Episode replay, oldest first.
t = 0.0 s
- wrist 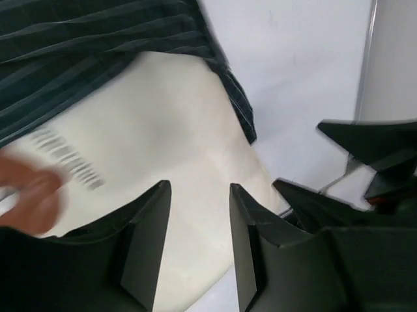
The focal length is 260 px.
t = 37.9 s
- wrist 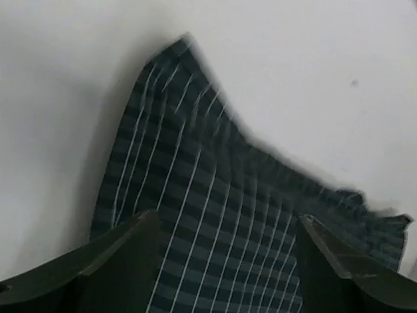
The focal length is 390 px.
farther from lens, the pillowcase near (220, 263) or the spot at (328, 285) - the pillowcase near (220, 263)
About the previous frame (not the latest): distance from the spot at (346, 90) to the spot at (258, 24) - 12.5in
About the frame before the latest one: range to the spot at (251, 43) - 15.7in
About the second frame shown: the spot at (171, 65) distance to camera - 12.1in
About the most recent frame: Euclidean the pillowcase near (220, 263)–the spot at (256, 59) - 7.6in
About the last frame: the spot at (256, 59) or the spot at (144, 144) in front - the spot at (144, 144)
